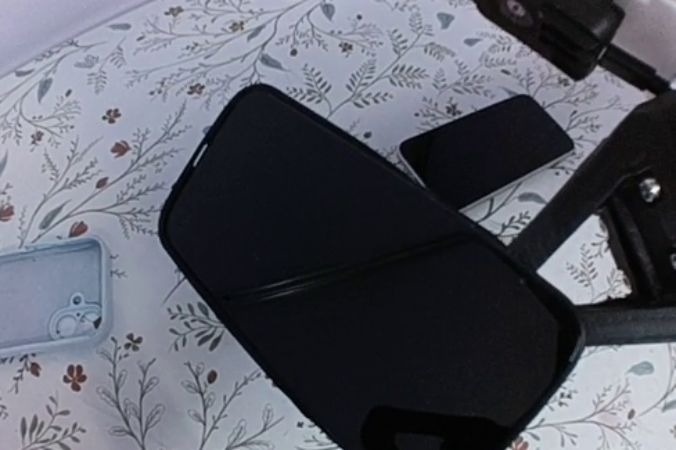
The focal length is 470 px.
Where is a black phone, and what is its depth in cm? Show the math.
Location: (383, 310)
Edges: (275, 382), (435, 196)
Span in the image = sqrt((435 - 275)**2 + (382 - 196)**2) = 245 px
Real span ~ 7.5 cm
Distance from the camera = focal length * real span / span in the image = 470 * 7.5 / 245 = 14.4 cm
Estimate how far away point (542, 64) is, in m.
0.41
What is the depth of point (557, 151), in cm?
35.0
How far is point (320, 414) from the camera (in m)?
0.14
